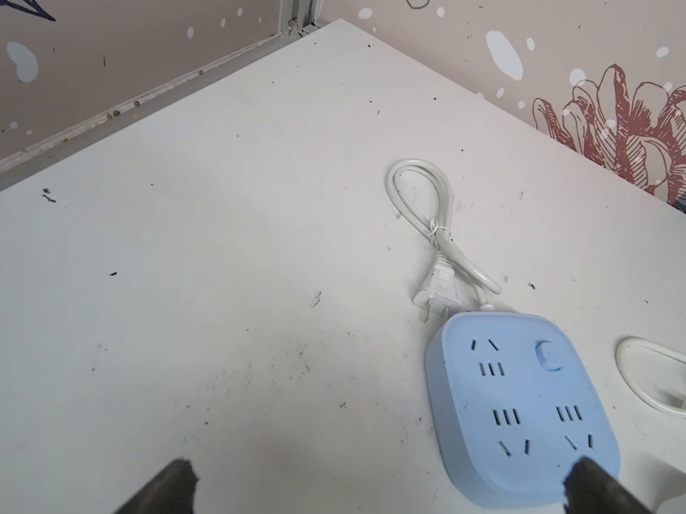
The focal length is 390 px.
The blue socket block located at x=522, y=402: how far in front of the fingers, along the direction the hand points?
Depth-wise, along the approach, the blue socket block located at x=522, y=402 lies in front of the fingers by 9.4 centimetres.

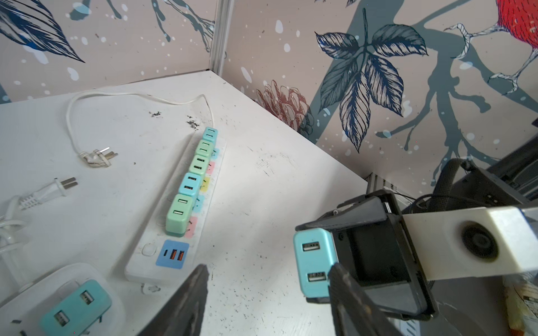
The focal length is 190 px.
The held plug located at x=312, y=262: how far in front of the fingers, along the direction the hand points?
Depth-wise, along the approach, the held plug located at x=312, y=262 lies in front of the fingers by 2.8 centimetres.

